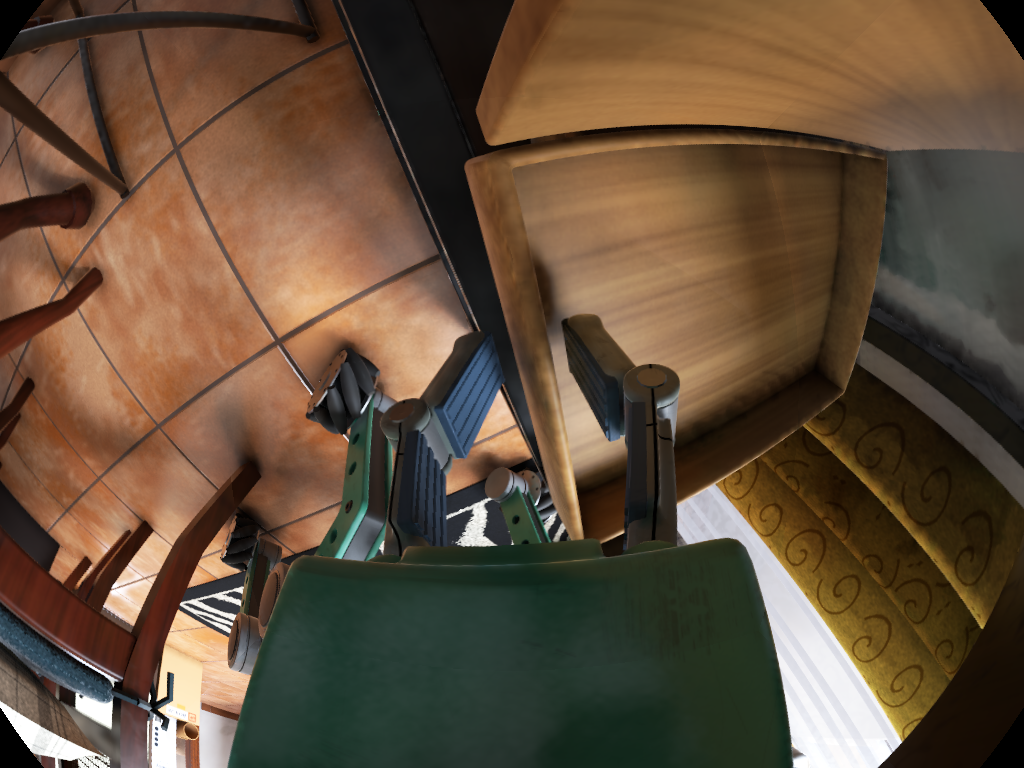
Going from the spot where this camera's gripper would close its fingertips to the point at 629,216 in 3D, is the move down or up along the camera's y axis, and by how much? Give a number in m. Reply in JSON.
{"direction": "up", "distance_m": 0.056}

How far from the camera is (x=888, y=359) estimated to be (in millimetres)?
263

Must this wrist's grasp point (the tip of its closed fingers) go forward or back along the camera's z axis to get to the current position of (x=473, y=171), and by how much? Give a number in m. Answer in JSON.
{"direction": "back", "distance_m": 0.035}

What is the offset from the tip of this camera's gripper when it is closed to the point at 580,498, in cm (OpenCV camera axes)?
(3.2, 7.2, 7.1)

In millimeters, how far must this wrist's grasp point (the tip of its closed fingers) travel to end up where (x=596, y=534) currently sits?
106

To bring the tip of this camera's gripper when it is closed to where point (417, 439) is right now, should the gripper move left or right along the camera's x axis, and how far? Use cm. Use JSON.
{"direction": "left", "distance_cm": 3.1}

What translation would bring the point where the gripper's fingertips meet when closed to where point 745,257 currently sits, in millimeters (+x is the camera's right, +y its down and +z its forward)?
(109, -56, 20)

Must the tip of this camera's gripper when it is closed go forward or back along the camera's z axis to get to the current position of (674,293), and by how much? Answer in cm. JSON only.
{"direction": "forward", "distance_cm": 2.0}

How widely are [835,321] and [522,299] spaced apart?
0.25 m

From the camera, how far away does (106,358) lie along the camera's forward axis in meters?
0.33

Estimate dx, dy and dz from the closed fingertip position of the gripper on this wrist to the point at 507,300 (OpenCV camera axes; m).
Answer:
(-0.008, -0.020, -0.011)

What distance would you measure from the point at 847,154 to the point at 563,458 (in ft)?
0.83

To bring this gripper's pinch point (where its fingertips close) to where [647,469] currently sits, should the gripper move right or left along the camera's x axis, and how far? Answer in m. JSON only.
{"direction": "right", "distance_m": 0.020}

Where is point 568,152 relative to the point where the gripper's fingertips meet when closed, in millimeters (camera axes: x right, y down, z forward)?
(7, -50, -51)

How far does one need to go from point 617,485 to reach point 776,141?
18.6 centimetres

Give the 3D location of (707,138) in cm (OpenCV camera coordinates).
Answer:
(5.8, -7.3, 8.0)

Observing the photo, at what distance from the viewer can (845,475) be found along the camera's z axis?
26.5 cm

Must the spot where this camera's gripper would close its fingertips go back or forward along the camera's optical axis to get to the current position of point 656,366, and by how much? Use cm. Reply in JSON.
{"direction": "back", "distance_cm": 3.6}

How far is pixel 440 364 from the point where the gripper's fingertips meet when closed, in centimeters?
41.8

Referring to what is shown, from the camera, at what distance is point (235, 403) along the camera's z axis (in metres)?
0.45
